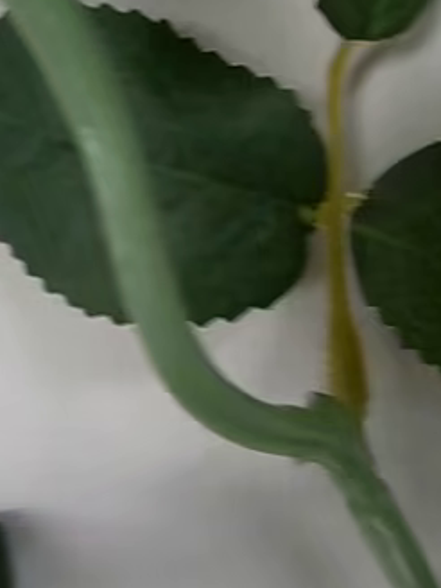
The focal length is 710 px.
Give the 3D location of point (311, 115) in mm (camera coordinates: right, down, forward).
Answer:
(12, -23, 89)

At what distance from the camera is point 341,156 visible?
90mm

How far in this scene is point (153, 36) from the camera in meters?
0.081

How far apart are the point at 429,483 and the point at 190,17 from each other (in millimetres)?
77

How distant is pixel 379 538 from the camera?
11.1cm

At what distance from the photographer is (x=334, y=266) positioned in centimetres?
9.6

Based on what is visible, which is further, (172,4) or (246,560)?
(246,560)

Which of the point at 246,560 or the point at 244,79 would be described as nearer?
the point at 244,79

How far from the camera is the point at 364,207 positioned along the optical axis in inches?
3.57

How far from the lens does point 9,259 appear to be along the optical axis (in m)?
0.095

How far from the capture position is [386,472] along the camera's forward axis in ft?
0.359

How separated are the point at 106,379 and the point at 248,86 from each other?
45mm

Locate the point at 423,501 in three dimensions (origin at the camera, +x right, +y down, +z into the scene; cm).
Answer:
(3.2, 3.2, 11.2)

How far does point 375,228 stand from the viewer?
0.090 metres

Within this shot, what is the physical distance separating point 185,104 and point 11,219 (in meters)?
0.025

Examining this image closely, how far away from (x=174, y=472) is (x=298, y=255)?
39 millimetres

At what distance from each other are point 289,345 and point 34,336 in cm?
3.5

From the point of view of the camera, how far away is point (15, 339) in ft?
0.325

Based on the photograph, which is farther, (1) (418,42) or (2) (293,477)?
(2) (293,477)

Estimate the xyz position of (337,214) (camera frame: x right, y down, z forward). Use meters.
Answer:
(0.016, -0.011, 0.093)
